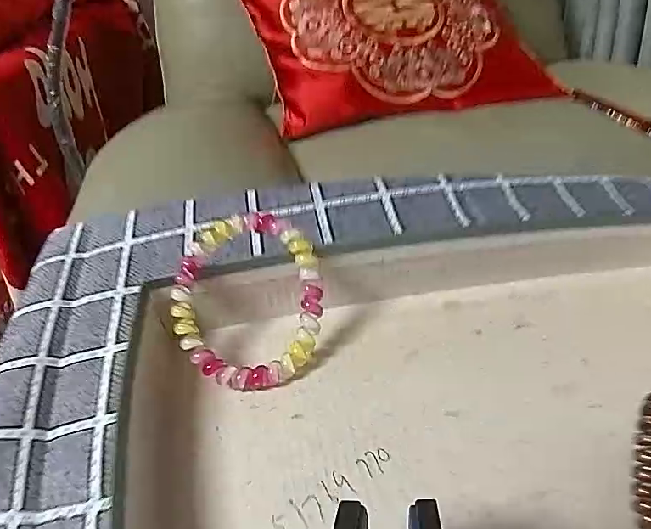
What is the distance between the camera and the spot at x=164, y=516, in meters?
About 0.158 meters
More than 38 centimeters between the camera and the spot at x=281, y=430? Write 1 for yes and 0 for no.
0
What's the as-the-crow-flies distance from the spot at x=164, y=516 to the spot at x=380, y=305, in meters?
About 0.131 meters
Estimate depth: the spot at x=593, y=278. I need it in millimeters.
About 243 millimeters
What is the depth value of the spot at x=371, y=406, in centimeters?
About 19.3 centimeters
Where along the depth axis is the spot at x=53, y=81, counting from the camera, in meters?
About 0.535 meters
